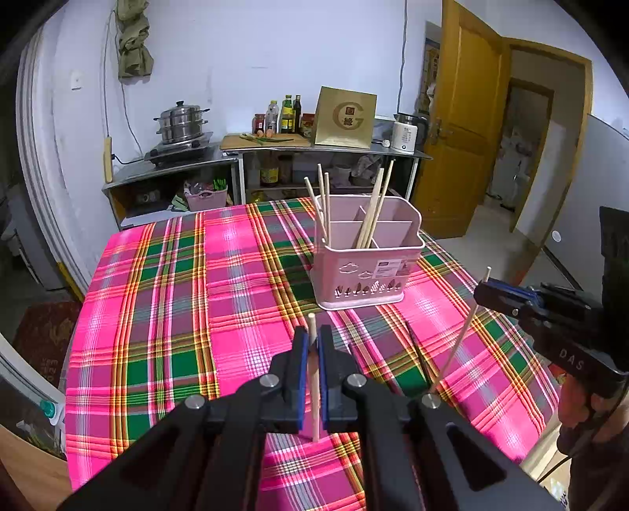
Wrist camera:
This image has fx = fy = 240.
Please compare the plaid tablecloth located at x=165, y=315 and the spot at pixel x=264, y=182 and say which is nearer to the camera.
the plaid tablecloth located at x=165, y=315

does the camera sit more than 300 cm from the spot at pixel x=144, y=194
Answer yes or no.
no

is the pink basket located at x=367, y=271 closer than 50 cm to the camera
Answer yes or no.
yes

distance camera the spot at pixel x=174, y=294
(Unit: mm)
about 352 mm

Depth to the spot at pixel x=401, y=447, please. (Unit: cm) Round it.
about 5 cm

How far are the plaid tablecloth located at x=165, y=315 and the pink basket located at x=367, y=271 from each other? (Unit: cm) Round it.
about 31 cm

